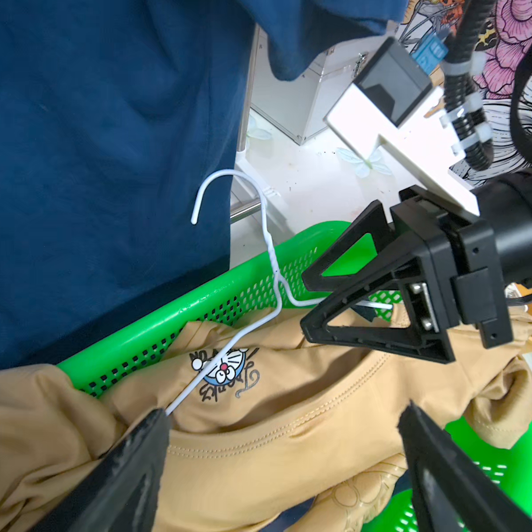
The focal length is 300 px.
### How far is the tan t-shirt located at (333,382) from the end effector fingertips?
Distance is 0.138 metres.

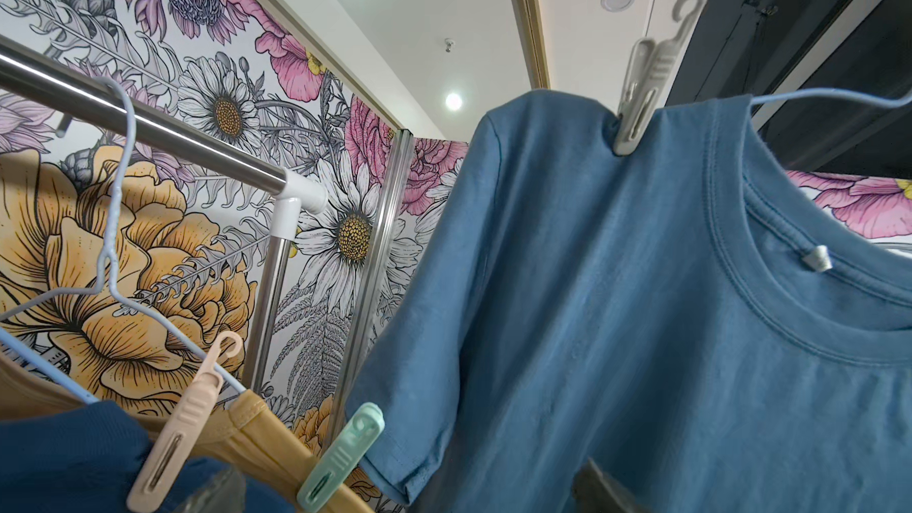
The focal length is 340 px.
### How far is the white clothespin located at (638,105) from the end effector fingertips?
Distance is 0.261 metres.

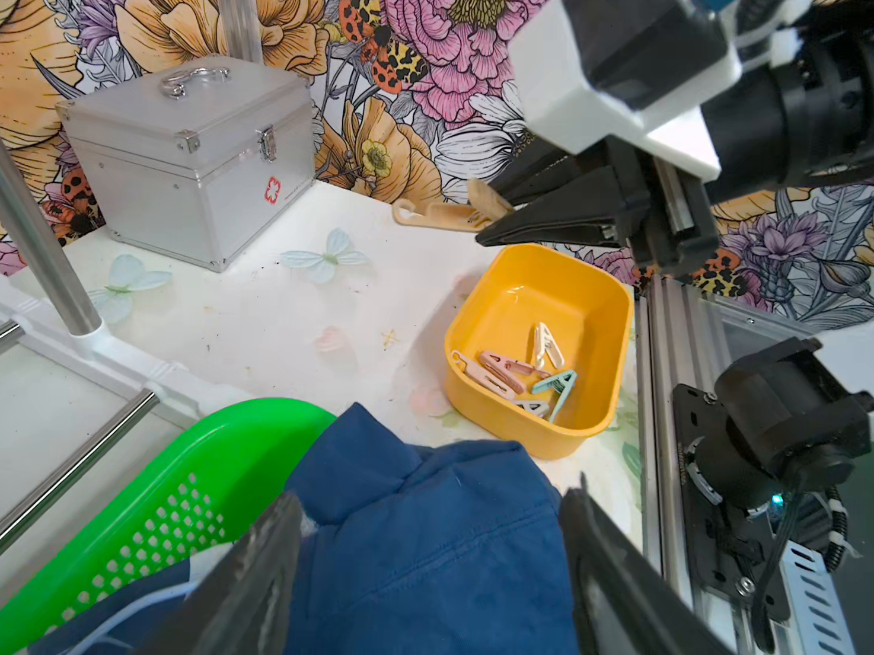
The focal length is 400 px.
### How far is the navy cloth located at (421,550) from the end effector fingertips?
Distance is 0.110 metres.

